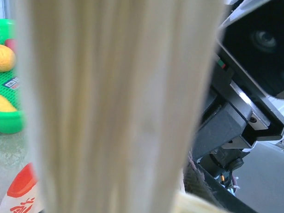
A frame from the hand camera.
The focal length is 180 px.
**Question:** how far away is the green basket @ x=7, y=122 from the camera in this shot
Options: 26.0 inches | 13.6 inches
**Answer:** 13.6 inches

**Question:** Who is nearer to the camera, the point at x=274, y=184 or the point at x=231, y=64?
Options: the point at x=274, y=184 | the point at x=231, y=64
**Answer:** the point at x=231, y=64

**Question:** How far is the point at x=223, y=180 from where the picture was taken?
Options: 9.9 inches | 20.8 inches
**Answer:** 20.8 inches

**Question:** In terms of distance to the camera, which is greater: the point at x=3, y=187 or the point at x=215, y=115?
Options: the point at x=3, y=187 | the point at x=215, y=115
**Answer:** the point at x=3, y=187

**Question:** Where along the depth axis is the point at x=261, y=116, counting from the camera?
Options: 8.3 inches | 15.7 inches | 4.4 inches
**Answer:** 4.4 inches

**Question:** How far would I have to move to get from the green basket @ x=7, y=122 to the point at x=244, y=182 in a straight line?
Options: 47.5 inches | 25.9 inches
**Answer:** 25.9 inches

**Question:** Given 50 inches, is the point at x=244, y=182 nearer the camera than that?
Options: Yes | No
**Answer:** Yes

